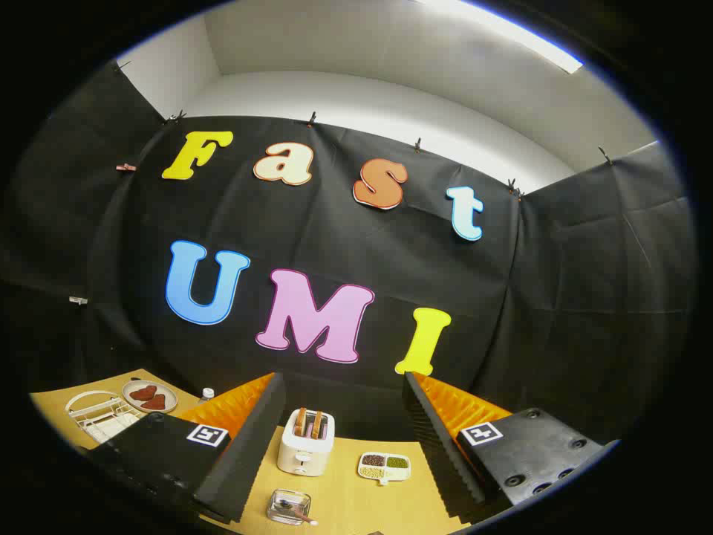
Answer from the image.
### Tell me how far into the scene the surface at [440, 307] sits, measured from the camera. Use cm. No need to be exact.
85

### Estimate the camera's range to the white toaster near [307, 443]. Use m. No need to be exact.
0.39

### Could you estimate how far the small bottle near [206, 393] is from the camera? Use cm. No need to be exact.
43

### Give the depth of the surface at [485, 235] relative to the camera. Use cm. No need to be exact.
94

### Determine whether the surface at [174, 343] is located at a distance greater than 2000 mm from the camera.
no

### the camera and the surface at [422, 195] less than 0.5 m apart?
no

